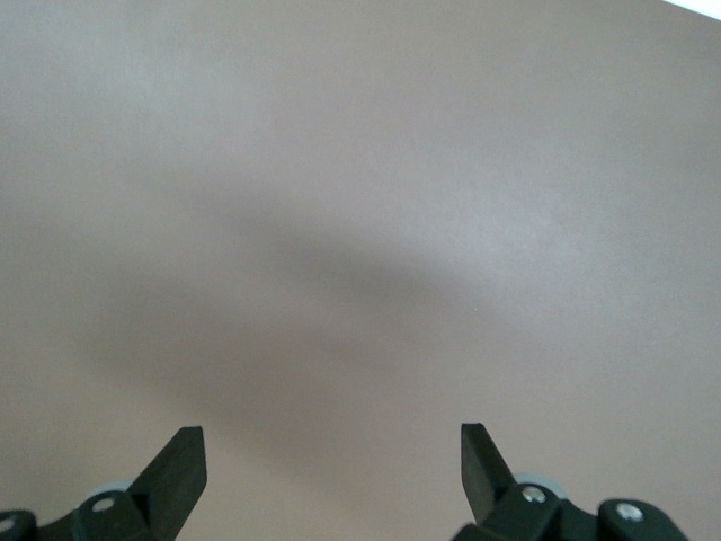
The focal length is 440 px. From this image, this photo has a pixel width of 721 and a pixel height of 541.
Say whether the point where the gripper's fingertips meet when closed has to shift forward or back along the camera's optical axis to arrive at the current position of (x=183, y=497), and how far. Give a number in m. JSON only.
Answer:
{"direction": "back", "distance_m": 0.034}

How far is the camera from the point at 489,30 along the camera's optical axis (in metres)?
0.493

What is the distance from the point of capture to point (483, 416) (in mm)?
522

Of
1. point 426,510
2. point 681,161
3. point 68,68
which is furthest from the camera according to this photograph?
point 68,68

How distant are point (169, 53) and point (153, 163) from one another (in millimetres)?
144

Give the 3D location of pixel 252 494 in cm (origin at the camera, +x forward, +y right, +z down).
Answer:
(58.0, -14.8, 29.7)

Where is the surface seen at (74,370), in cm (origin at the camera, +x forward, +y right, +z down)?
(61.5, -41.1, 13.9)

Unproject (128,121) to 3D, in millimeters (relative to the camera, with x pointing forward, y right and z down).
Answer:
(578, -313, -202)

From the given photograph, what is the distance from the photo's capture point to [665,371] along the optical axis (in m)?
0.483

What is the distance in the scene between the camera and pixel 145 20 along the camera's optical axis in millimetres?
565

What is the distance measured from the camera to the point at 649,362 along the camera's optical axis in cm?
48.6

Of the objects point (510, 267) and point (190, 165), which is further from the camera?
point (190, 165)

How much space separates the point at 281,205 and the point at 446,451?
0.366 metres

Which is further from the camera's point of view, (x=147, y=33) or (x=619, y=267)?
(x=147, y=33)

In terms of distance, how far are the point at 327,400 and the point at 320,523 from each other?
166 millimetres

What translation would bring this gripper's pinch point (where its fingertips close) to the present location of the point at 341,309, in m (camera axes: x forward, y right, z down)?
(0.380, -0.016, -0.014)

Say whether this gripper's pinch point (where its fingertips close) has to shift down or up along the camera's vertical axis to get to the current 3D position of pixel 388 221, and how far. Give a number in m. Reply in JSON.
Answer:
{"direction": "up", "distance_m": 0.121}

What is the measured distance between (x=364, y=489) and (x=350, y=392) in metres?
0.127

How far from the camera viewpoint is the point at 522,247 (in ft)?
1.647

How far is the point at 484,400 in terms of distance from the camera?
520 millimetres

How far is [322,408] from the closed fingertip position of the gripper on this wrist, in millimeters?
411

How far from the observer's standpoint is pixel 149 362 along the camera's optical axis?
1.950 feet

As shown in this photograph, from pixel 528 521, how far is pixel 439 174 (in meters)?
0.454

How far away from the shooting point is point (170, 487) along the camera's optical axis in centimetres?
12.2

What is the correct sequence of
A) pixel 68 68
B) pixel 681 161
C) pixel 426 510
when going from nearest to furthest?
pixel 681 161 → pixel 426 510 → pixel 68 68

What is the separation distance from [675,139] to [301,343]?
1.594 ft

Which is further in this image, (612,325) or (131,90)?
(131,90)
